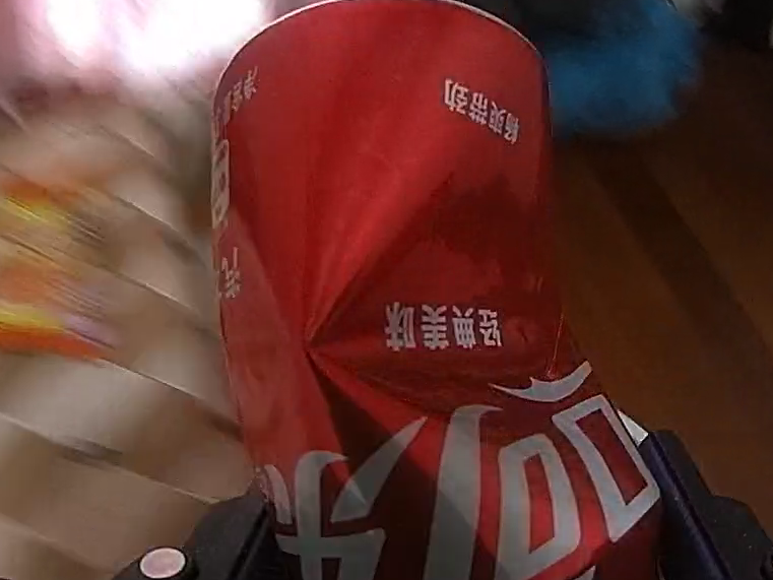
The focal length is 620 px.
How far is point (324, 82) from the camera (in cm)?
8.9
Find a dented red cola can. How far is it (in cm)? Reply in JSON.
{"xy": [457, 487], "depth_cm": 7.8}
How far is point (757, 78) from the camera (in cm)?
141.7
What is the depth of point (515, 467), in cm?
8.3
